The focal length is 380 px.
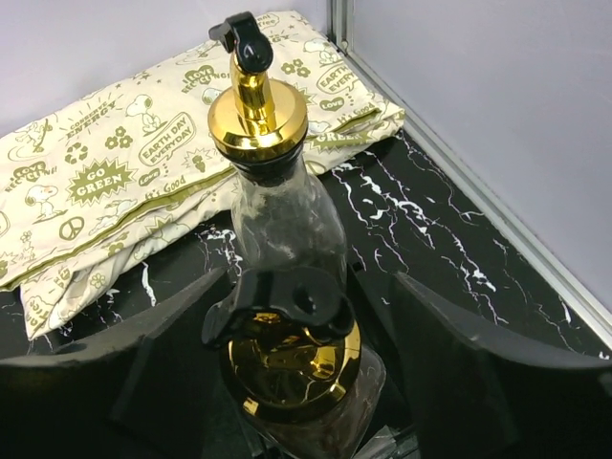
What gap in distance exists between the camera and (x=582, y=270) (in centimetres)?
40.1

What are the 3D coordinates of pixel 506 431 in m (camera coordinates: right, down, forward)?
(0.032, 0.032, 0.060)

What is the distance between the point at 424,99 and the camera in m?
0.51

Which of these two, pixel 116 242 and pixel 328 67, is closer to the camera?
pixel 116 242

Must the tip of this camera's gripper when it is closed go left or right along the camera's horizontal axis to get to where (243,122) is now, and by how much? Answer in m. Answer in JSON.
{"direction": "left", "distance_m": 0.021}

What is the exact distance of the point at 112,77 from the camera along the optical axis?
48.9 centimetres

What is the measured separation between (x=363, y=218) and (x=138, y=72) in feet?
1.20

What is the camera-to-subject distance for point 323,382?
0.14 metres

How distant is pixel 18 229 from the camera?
0.41 meters

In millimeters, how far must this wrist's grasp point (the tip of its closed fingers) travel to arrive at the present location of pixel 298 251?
32

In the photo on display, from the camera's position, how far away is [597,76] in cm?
29.8

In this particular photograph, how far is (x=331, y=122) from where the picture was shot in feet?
1.42

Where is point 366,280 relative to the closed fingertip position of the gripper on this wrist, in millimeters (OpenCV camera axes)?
(47, 18, 146)

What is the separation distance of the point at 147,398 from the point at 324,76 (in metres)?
0.45

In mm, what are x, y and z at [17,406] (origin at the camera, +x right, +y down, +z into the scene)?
(-40, 23, 50)

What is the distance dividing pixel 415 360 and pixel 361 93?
1.307 feet

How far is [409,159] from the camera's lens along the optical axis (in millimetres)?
443

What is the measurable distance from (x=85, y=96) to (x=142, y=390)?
0.53m

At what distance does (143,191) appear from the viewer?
0.40m

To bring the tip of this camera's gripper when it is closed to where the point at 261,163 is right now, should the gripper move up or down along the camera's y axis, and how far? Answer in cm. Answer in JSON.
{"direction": "up", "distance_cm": 4.4}

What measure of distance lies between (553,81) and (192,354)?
37.8 cm

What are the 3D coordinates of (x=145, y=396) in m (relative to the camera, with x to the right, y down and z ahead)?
(-0.035, 0.035, 0.079)

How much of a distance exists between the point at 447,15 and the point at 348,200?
0.23 m

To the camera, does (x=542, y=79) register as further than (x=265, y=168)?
Yes

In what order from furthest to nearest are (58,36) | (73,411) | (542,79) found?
(58,36)
(542,79)
(73,411)

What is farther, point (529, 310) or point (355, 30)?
point (355, 30)

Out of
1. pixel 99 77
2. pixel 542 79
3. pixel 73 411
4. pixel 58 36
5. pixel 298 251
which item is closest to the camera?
pixel 73 411
